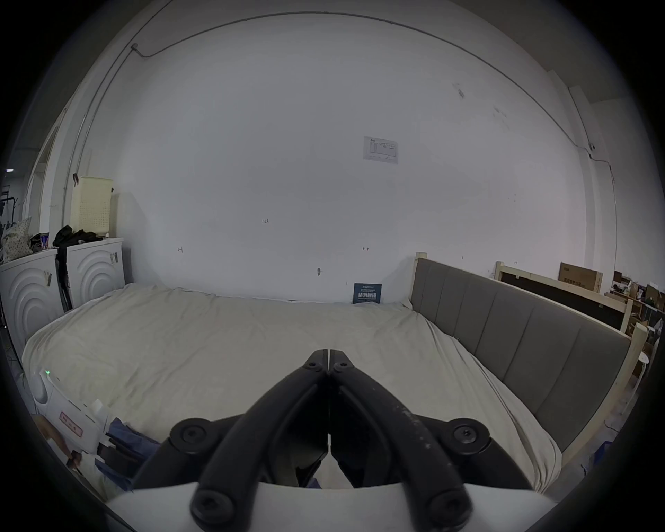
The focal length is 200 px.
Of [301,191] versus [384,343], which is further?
[301,191]

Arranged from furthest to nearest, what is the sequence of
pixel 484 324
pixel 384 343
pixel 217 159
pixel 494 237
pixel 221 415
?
pixel 494 237
pixel 217 159
pixel 384 343
pixel 484 324
pixel 221 415

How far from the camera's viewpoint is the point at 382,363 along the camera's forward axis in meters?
0.575

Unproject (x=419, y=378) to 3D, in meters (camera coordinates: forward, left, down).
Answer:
(0.490, -0.259, 0.334)

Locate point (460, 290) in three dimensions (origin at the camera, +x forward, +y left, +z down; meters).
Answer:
(0.674, -0.509, 0.094)

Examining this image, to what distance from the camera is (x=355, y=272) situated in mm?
1193

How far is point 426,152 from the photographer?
3.556 feet

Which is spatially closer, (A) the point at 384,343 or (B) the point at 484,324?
(B) the point at 484,324

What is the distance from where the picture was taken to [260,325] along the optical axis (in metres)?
0.781

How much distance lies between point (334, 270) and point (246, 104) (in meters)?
1.292

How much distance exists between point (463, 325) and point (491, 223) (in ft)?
3.645

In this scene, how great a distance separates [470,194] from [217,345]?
5.661 feet

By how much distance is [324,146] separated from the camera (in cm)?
104.6

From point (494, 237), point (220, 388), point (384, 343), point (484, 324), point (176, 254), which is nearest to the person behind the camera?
point (220, 388)

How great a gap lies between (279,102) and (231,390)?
151.1cm

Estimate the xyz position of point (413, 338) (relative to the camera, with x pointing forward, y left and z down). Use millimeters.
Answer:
(719, -324, 292)

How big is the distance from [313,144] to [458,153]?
104.2 centimetres

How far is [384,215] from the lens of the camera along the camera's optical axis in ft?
3.755

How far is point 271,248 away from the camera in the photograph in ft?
3.724

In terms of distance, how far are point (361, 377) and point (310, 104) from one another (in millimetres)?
1428

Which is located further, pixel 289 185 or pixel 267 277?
pixel 267 277

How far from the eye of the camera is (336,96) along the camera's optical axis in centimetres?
97.7

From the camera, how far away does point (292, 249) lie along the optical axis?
1.145 metres
